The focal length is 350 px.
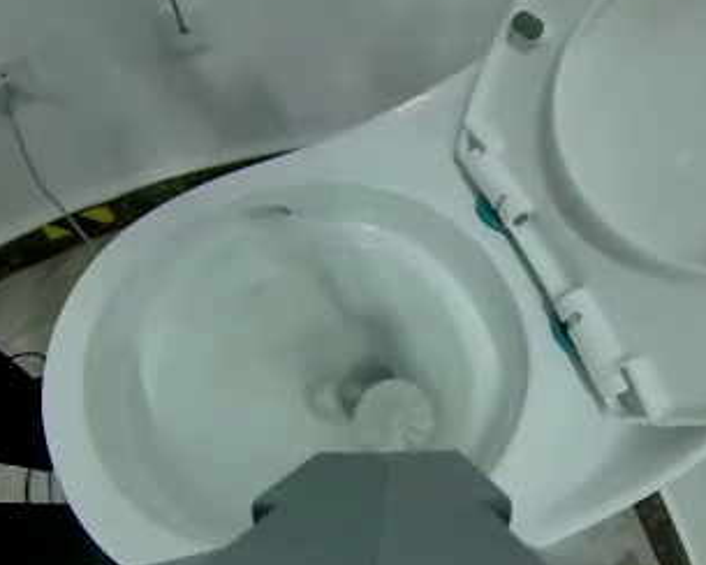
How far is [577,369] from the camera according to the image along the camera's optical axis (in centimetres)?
24.5

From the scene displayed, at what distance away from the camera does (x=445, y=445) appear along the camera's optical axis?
0.959 ft

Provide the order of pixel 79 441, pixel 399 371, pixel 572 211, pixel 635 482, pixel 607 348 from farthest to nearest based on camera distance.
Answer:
pixel 399 371
pixel 572 211
pixel 607 348
pixel 79 441
pixel 635 482

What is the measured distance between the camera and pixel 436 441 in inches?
12.15

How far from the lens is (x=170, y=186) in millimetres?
804

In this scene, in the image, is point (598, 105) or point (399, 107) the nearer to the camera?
point (598, 105)

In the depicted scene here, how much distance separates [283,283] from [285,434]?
0.550ft

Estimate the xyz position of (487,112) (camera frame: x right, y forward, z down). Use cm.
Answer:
(12.6, 32.5, -17.3)

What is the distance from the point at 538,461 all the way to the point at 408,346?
0.778ft

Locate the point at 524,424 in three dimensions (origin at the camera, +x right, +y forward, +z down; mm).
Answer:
(126, 220, 101)

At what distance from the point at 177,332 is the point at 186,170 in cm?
61.4

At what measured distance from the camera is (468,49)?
0.814m

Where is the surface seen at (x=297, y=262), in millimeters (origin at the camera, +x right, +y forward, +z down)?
(-62, 397, -23)

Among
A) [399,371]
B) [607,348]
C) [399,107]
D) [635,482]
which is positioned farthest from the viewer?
[399,371]

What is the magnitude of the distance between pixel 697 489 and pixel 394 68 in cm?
111.5

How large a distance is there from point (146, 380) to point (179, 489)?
0.332 feet

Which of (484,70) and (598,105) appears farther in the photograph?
(484,70)

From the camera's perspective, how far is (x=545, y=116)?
0.264 m

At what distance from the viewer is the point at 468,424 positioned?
29.1 cm

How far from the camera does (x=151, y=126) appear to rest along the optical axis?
2.263ft

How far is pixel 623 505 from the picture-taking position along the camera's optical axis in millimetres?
157

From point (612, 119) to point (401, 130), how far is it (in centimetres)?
20.8

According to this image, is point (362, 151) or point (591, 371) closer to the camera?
point (591, 371)
